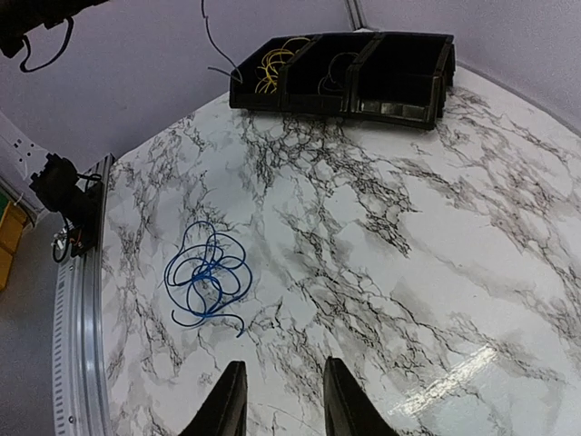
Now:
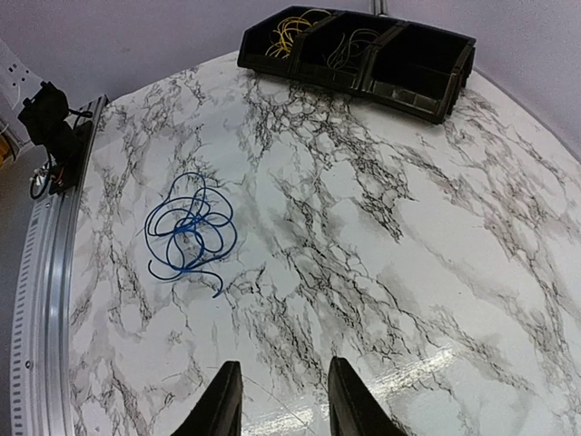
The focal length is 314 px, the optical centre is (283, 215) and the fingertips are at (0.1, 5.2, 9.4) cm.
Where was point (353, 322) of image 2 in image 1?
[372, 342]
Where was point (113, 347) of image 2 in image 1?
[149, 395]
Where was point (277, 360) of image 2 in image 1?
[304, 388]
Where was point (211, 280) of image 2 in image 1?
[233, 321]
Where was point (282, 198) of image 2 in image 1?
[290, 232]
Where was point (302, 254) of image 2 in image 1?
[316, 284]
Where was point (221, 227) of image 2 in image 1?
[235, 269]
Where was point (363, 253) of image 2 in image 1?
[374, 274]
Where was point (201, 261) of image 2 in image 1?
[222, 304]
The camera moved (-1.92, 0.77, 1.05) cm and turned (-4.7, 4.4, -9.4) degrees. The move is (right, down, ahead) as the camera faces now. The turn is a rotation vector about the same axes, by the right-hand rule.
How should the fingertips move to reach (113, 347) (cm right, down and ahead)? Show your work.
In image 1: (149, 395)
Lens distortion: too large to triangulate
Depth ≈ 27.6 cm
Right of the camera ≈ -17.9 cm
Down from the camera ≈ 13.8 cm
Offset = (right, down, depth) - fingertips = (-17.9, 13.8, 27.6) - (0.1, 5.2, 9.4) = (-18.0, 8.6, 18.2) cm
Would closing now pinch that exact spot? no
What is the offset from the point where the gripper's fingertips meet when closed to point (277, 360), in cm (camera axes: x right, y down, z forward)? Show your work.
In image 1: (304, 388)
Lens distortion: noticeable, but triangulation still works here
With the camera's turn undone = (304, 388) rotated by (4.7, -4.4, 9.4) degrees = (254, 355)
Parallax in x = 254 - 277 = -23 px
Pixels from centre = 254 - 283 = -29 px
Depth = (focal length × move right - pixels from centre × move ahead) / parallax = (314 × (-1.92) - (-29) × 1.05) / (-23) = (-602.88 - (-30.45)) / (-23) = -572.43 / (-23) = 24.9 cm
Right of the camera ≈ -0.5 cm
Down from the camera ≈ 12.3 cm
Offset = (right, down, depth) - fingertips = (-0.5, 12.3, 24.9) - (0.1, 5.2, 9.4) = (-0.6, 7.1, 15.5) cm
Would closing now pinch that exact spot? no
